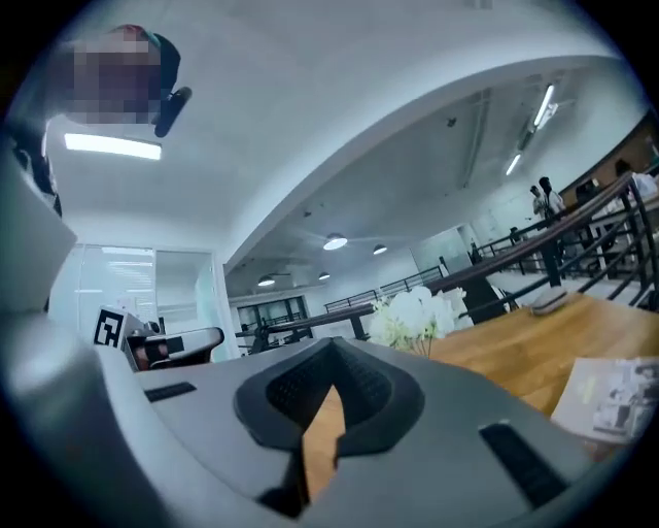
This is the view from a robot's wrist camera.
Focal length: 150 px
The estimated depth of the spot at (247, 165) from the camera is 2.1 metres.
The distance from the camera to the spot at (214, 152) is 1.8 metres.
Of the spot at (254, 140) and the spot at (392, 328), the camera is closer to the spot at (392, 328).
In the comparison between the spot at (221, 183) and the spot at (379, 127), the closer to the camera is the spot at (379, 127).
Seen from the camera, the spot at (301, 198) lies at a depth of 1.5 metres.
